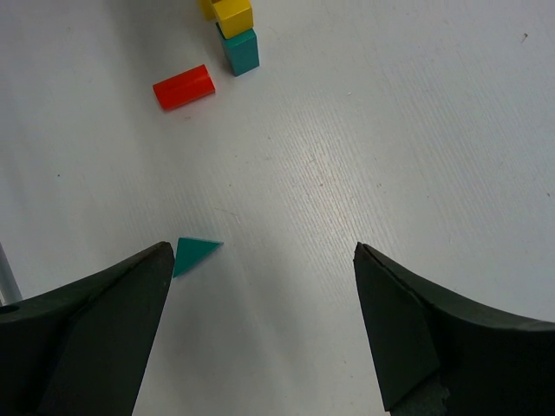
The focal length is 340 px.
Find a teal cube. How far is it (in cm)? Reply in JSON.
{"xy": [241, 47], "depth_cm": 27.5}
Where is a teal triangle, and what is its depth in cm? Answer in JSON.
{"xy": [193, 250], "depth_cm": 28.7}
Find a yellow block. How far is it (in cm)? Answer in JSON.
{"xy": [234, 13], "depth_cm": 24.4}
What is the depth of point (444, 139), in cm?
31.6
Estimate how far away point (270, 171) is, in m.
0.314
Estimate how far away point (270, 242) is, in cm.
31.1
